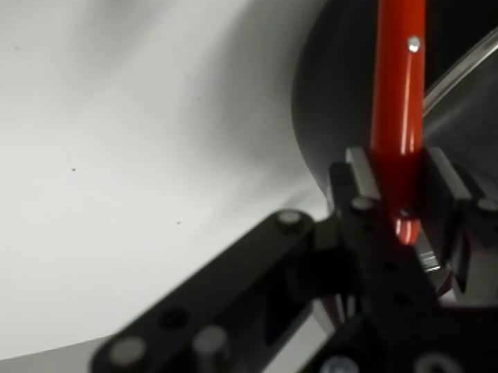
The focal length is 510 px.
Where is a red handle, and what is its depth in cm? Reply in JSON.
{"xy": [400, 62], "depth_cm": 15.6}
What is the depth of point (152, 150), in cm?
31.4
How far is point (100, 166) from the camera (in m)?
0.30
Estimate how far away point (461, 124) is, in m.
0.24
